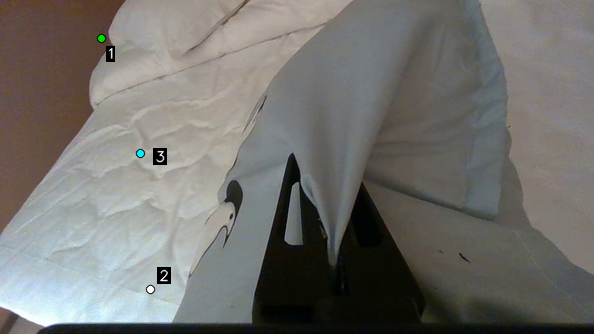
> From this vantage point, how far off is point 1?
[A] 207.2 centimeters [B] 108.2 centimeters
A
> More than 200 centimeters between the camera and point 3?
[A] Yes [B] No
B
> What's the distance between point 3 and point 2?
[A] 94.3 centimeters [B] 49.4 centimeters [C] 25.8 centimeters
B
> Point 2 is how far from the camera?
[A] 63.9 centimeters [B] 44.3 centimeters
A
